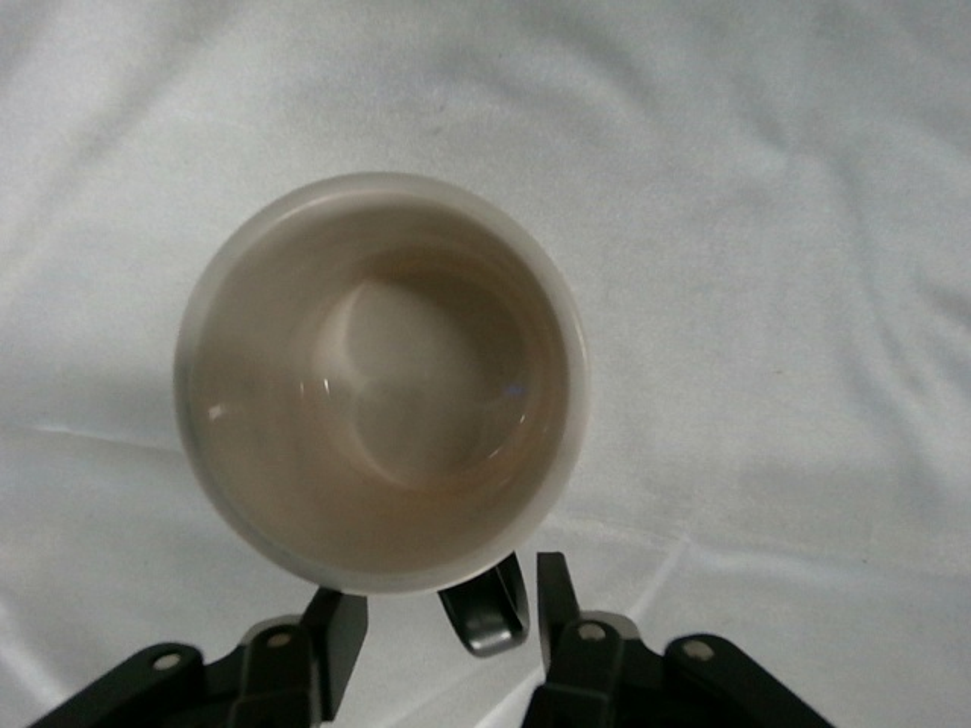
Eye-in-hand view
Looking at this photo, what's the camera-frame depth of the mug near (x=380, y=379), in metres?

Approx. 0.203 m

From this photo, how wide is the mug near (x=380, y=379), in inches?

Approx. 4.5 in

